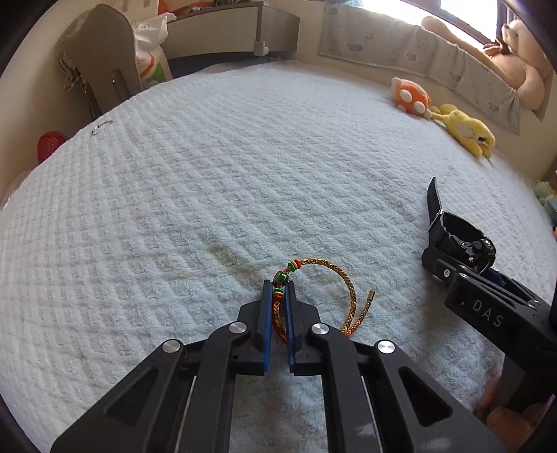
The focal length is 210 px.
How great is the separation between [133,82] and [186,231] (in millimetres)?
683

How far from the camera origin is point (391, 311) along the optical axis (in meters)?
0.121

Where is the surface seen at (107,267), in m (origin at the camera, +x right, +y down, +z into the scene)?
(-0.126, 0.025, 0.118)

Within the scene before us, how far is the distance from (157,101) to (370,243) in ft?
1.499

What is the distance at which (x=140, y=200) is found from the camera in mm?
160

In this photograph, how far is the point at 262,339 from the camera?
0.075 m

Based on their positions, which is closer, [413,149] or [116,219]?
[116,219]

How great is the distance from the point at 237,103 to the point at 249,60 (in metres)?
0.554

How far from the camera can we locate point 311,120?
0.289 m

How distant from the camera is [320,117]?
30.0 cm

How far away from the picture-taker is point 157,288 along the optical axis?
11.6cm

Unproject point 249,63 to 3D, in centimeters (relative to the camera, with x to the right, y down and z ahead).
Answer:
(-11.2, -63.7, 61.0)

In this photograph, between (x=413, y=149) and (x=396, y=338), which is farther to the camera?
(x=413, y=149)

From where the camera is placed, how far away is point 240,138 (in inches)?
9.08

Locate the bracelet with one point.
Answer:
(334, 278)

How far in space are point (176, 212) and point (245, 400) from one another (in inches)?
5.52

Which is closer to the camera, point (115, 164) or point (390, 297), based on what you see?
point (390, 297)

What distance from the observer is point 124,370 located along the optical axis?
0.260ft
